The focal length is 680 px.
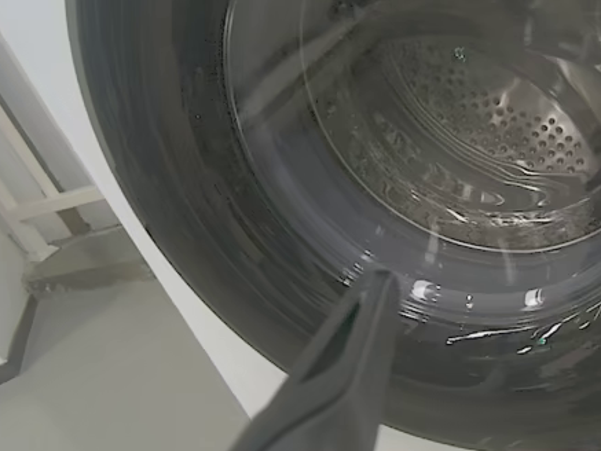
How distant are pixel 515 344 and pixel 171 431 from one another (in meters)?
0.885

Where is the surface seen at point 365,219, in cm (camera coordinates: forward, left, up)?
(52.8, -4.8, 0.5)

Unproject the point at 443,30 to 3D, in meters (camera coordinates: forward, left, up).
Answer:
(0.420, -0.087, 0.123)

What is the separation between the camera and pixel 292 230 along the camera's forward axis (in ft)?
1.727

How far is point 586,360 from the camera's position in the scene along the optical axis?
1.353ft

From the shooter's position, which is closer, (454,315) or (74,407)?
(454,315)

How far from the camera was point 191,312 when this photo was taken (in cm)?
62.7

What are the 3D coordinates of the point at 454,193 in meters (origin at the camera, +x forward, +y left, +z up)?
(0.482, -0.108, 0.024)

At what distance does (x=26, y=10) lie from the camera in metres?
0.532

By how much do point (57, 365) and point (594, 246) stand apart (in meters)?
1.529

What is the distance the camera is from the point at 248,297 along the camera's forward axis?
21.25 inches

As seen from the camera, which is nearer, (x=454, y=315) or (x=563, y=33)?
(x=563, y=33)

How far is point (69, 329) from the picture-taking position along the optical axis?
1.920 meters

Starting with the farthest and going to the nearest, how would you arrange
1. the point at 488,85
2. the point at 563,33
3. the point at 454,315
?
the point at 454,315 > the point at 488,85 > the point at 563,33

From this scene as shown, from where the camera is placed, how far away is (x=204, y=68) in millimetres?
476

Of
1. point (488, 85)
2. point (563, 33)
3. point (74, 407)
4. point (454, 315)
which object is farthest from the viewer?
point (74, 407)

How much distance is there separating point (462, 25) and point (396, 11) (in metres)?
0.042

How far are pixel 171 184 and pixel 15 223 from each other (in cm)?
185.0

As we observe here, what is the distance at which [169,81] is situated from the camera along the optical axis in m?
0.483

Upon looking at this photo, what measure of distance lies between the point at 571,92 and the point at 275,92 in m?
0.202

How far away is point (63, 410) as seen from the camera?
1500 millimetres

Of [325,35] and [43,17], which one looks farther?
[43,17]

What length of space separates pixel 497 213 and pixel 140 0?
26.1 centimetres
